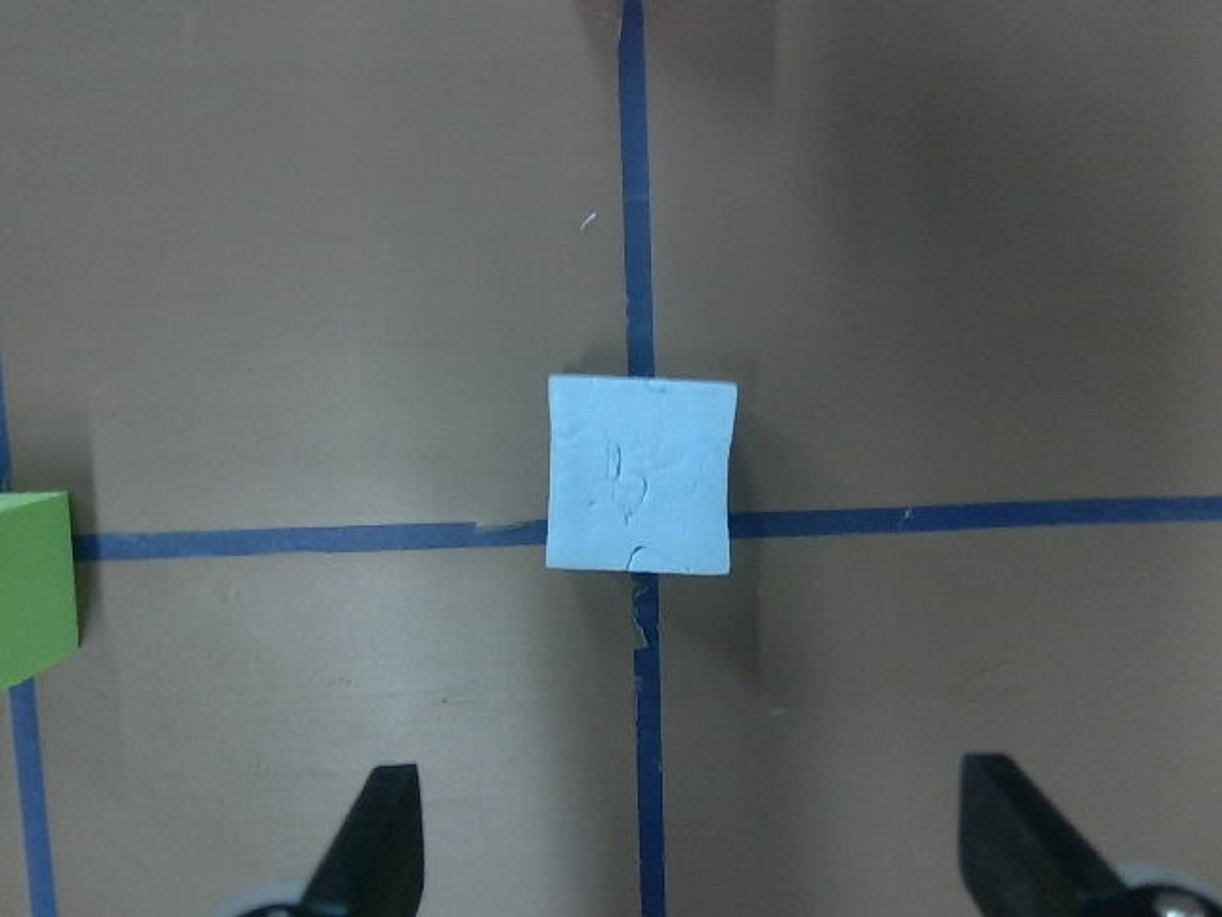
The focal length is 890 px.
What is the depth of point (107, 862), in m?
0.345
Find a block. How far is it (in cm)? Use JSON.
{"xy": [638, 444], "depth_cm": 27.4}
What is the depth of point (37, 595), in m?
0.311
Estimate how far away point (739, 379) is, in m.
0.331
